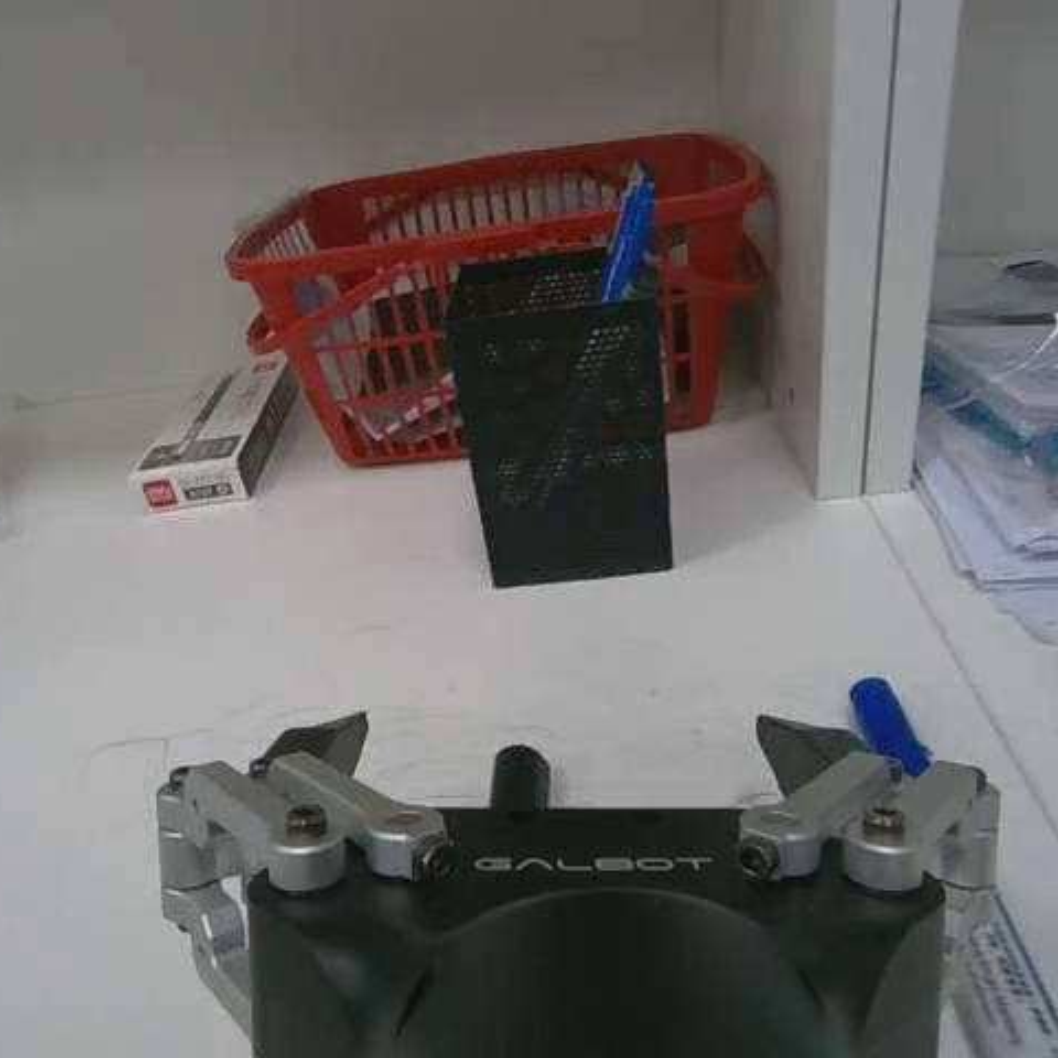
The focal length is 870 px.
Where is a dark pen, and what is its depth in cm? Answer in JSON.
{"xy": [521, 770], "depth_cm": 24.8}
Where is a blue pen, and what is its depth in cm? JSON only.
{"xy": [882, 717], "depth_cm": 24.3}
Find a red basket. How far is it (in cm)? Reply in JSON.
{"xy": [486, 241], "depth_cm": 35.7}
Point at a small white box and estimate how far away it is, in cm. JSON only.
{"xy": [223, 433], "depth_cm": 46.0}
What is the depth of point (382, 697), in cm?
30.1
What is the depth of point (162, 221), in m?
0.541
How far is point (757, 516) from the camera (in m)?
0.361
